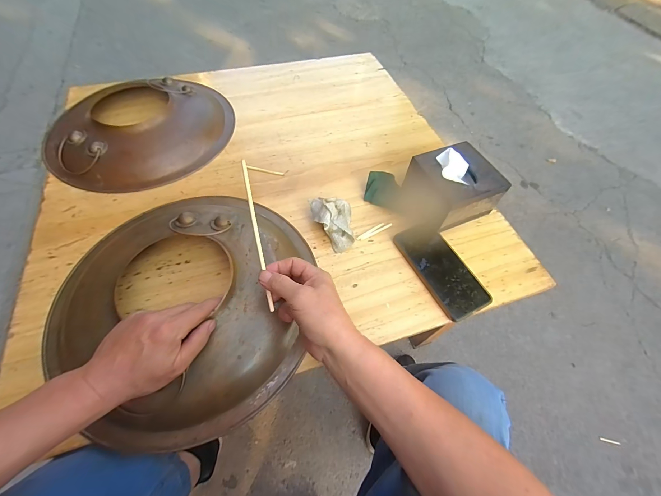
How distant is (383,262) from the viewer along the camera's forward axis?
0.460m

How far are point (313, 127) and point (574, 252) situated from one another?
109.5 cm

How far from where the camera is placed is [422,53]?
179.6 centimetres

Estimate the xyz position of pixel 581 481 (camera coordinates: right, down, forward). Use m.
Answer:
(0.633, 0.588, 0.720)

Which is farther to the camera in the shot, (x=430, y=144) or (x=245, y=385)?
(x=430, y=144)

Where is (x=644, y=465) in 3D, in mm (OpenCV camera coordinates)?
(809, 560, 736)

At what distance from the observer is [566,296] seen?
3.276ft

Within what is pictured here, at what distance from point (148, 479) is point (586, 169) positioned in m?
1.844

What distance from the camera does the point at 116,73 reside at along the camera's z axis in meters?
1.504

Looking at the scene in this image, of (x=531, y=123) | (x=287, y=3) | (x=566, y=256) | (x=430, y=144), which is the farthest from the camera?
(x=287, y=3)

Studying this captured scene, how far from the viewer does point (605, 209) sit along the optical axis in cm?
118.9

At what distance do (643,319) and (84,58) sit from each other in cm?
271.4

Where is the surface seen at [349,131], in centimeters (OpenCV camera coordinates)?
(4.2, -25.8, 63.0)

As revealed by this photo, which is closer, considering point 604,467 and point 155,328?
point 155,328

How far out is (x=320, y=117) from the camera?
64.9 cm

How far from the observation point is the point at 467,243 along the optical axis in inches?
19.02

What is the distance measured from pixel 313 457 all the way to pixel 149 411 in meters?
0.543

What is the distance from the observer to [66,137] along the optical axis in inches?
21.00

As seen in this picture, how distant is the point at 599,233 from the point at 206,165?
1421 millimetres

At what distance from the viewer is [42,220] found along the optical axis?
1.551 ft

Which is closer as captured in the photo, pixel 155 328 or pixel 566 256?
pixel 155 328

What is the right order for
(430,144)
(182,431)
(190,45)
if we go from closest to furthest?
1. (182,431)
2. (430,144)
3. (190,45)

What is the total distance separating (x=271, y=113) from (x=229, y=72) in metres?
0.190
